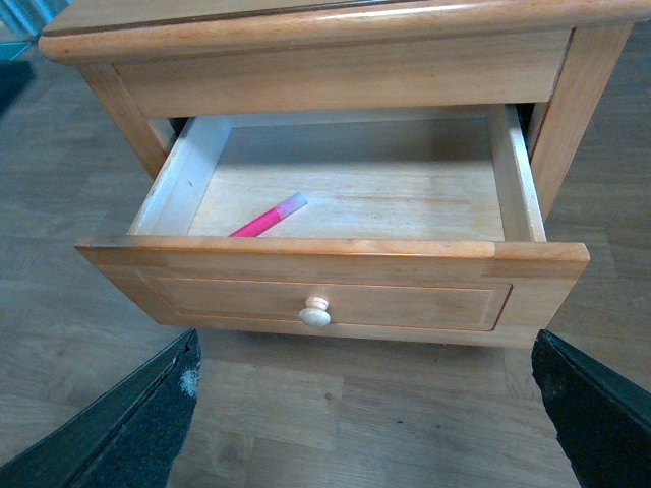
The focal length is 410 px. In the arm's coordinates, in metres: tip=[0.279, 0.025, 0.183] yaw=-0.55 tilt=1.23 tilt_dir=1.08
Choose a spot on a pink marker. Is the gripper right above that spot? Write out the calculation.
Pink marker: at (295, 202)
Spot straight below the gripper: below the image
Error right in the image: about -0.079 m
Error up in the image: about 0.280 m
Image right, in the arm's axes = (cos(yaw), sin(yaw)) = (cos(-0.55), sin(-0.55)) = (0.853, -0.523)
Image up, in the arm's axes = (-sin(yaw), cos(yaw)) = (0.523, 0.853)
Move = error right * image right + error up * image up = -0.079 * (0.853, -0.523) + 0.280 * (0.523, 0.853) = (0.079, 0.280) m
Target = tip + move = (0.279, 0.025) + (0.079, 0.280) = (0.358, 0.305) m
Distance to move = sqrt(0.079^2 + 0.280^2) = 0.291 m
Lined up (within 0.02 m)? 0.291 >= 0.02, so no
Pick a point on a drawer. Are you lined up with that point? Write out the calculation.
Drawer: at (390, 224)
Spot straight below the gripper: below the image
Error right in the image: about 0.021 m
Error up in the image: about 0.243 m
Image right, in the arm's axes = (cos(yaw), sin(yaw)) = (cos(-0.55), sin(-0.55)) = (0.853, -0.523)
Image up, in the arm's axes = (-sin(yaw), cos(yaw)) = (0.523, 0.853)
Move = error right * image right + error up * image up = 0.021 * (0.853, -0.523) + 0.243 * (0.523, 0.853) = (0.145, 0.196) m
Target = tip + move = (0.279, 0.025) + (0.145, 0.196) = (0.424, 0.221) m
Distance to move = sqrt(0.145^2 + 0.196^2) = 0.244 m
Lined up (within 0.02 m)? 0.244 >= 0.02, so no
